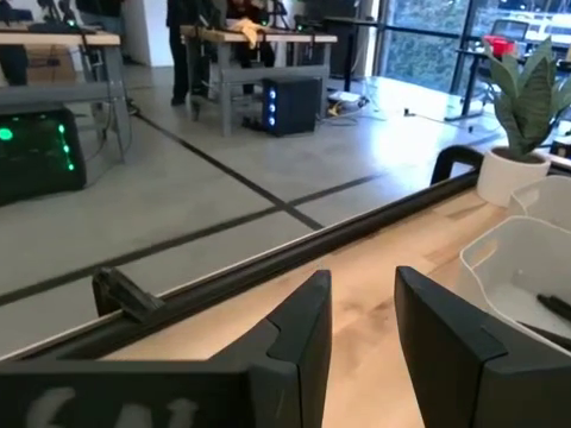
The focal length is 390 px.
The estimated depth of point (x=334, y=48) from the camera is 171 in.
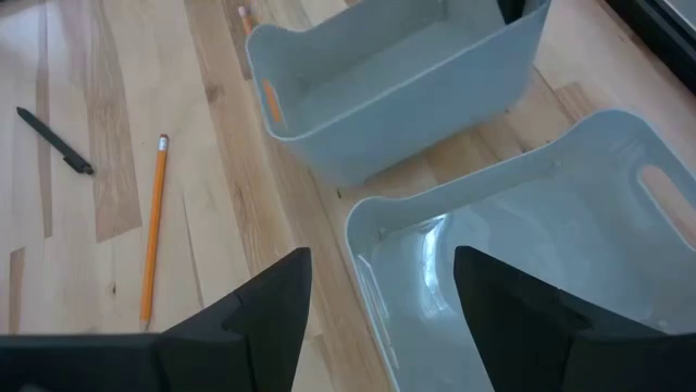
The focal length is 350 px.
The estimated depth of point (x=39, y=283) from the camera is 13 in.
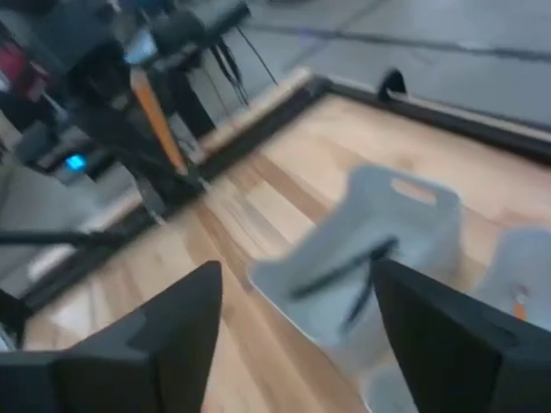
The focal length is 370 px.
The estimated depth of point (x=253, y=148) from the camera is 29 in.
